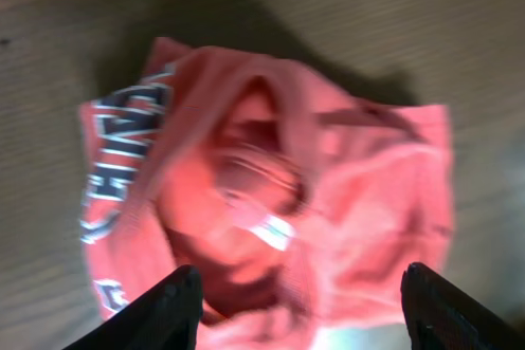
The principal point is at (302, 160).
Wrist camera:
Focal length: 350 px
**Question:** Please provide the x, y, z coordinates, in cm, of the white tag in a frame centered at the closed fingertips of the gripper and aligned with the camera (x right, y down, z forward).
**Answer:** (-1.4, 0.4, 8.8)

